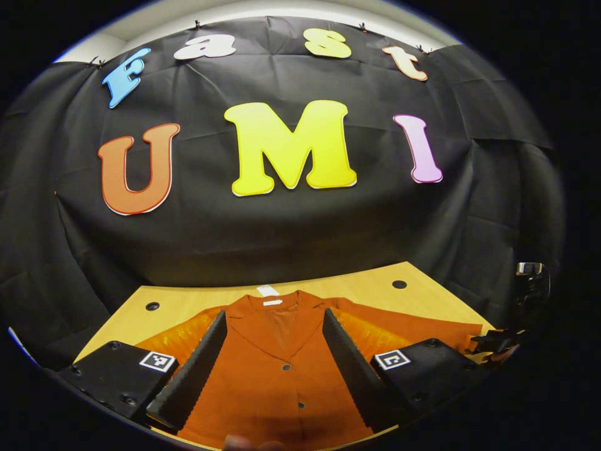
Query: depth from camera for the table located at [367, 288]
I need it in cm.
Result: 58.8 centimetres
Query: Depth of the booth wall located at [279, 232] from the viewer? I need it in cm.
Result: 56.8 centimetres
Query: Check whether the distance from the camera to the surface at [313, 195] exceeds 100 centimetres. (yes/no)
Result: no
Query: Give the depth of the surface at [333, 300] relative to the camera. I need it in cm.
Result: 53.9 centimetres
Query: Estimate the camera's range to the surface at [394, 165]. I need it in cm.
Result: 56.3 centimetres
Query: If I'm looking through this camera, how far away is the surface at [260, 250]? I need it in cm.
Result: 58.1 centimetres
Query: 40 centimetres: is the surface at [135, 242] farther than that from the camera? (yes/no)
Result: yes
Query: Camera distance of the surface at [402, 155]? I need it in cm.
Result: 56.0 centimetres
